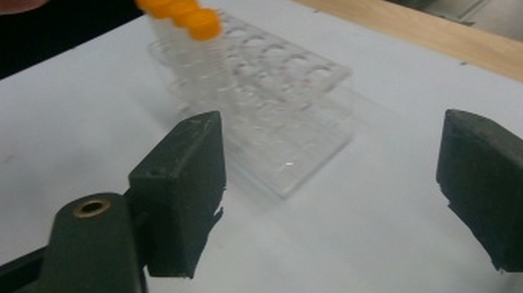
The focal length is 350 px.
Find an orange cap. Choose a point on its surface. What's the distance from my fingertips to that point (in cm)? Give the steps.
Where the fingertips would meet: pixel (334, 157), depth ≈ 11.2 cm
Orange cap: pixel (203, 22), depth ≈ 20.4 cm
Forward = object depth - fingertip depth = 20.4 - 11.2 = 9.2 cm
Right of the fingertips ≈ -7.0 cm
Down from the fingertips ≈ -7.5 cm
Straight-line distance = sqrt(forward^2 + right^2 + down^2) = sqrt(9.2^2 + (-7.0)^2 + (-7.5)^2) = 13.8 cm
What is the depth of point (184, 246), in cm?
7.2
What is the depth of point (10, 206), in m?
0.277
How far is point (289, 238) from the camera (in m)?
0.236
